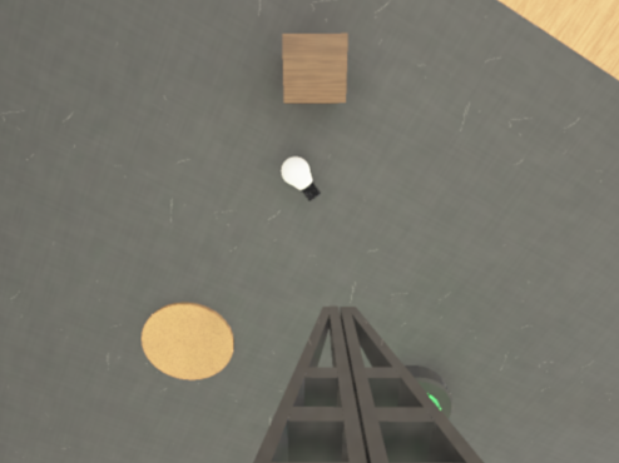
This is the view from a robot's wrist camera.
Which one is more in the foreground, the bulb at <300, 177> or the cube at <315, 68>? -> The cube
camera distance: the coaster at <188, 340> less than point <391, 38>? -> No
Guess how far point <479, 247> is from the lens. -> 32.6 centimetres
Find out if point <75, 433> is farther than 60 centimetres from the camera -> No
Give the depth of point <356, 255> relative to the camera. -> 32.5 centimetres
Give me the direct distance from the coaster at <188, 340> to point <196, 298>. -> 5.1 centimetres
